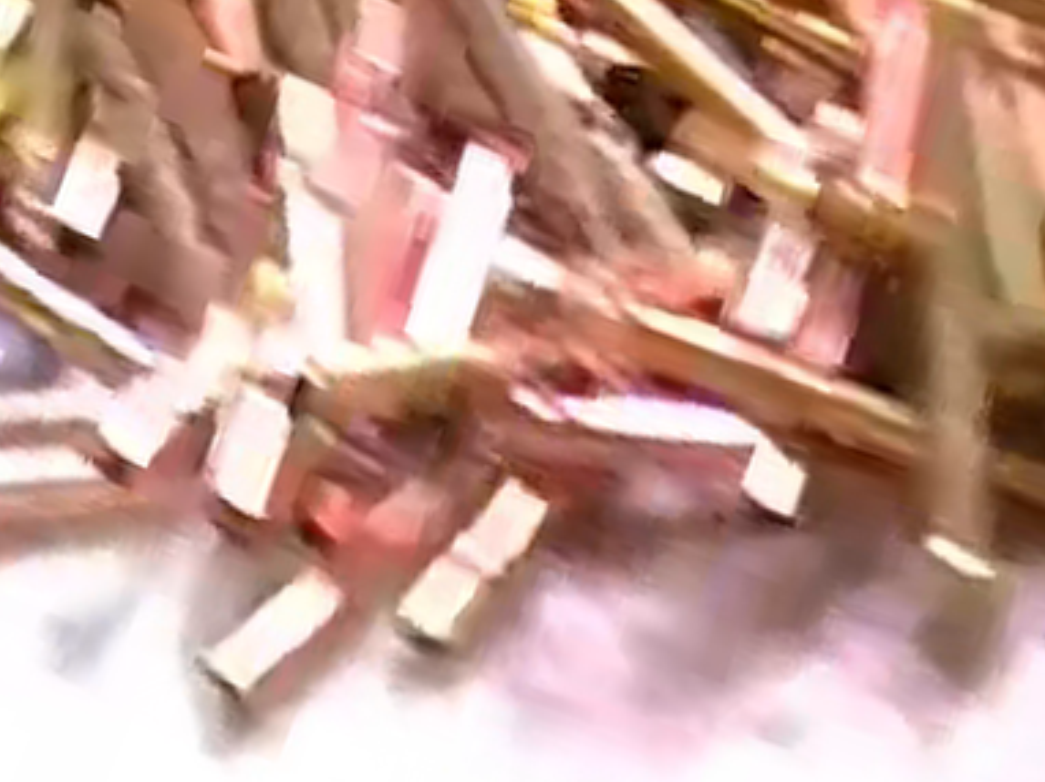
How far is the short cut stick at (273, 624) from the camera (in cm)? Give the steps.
Edges: (213, 682), (335, 580)
Physical size: about 2.9 cm
Apparent size = sqrt((335 - 213)^2 + (682 - 580)^2) = 159 px
Focal length: about 2120 px
Distance from the camera = focal length * physical size / apparent size = 2120 * 2.9 / 159 = 38.7 cm
